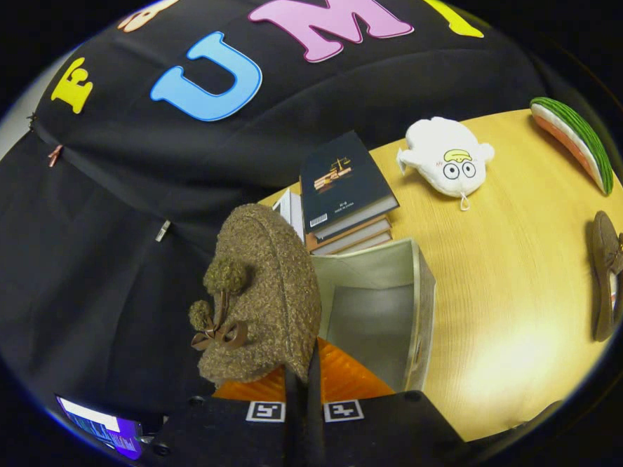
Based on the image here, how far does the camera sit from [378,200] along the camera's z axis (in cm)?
35.2

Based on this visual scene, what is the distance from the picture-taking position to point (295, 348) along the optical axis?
0.100 m

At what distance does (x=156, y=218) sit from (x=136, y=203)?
138 mm

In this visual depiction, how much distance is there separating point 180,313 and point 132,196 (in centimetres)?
65.3

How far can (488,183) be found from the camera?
35.0 cm

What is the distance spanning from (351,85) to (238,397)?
73.1 centimetres

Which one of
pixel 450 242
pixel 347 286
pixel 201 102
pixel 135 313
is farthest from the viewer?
pixel 135 313

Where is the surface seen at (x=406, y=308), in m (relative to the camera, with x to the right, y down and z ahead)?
(0.158, 0.138, 0.337)

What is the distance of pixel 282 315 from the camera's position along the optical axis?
11.0 centimetres

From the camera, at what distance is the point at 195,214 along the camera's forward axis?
96.2 centimetres

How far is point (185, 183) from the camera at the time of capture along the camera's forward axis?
820 mm

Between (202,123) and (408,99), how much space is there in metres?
0.644

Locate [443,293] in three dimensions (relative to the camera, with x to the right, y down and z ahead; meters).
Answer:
(0.215, 0.107, 0.319)

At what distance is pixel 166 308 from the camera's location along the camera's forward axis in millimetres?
792

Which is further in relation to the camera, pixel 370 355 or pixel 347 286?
pixel 347 286

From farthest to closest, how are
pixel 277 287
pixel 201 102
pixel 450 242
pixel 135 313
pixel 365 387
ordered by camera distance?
pixel 135 313 > pixel 201 102 > pixel 450 242 > pixel 277 287 > pixel 365 387

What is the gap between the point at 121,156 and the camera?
64.0 cm

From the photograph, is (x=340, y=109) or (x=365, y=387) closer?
(x=365, y=387)

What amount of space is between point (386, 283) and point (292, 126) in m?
0.587

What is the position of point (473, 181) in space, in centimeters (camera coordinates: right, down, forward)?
(28.5, -11.1, 32.2)

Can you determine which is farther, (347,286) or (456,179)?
(347,286)

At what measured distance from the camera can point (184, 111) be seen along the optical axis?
21.79 inches

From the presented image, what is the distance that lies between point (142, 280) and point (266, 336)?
970 mm
